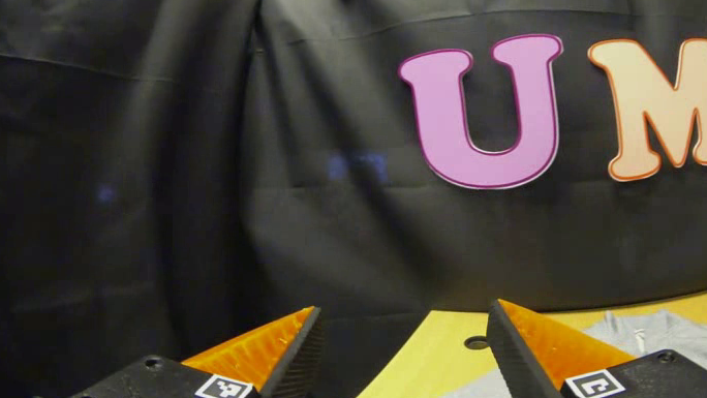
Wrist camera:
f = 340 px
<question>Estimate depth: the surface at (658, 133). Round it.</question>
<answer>0.40 m</answer>
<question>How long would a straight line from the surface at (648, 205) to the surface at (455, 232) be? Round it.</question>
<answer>0.41 m</answer>
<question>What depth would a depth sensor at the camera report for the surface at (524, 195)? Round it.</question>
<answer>0.56 m</answer>
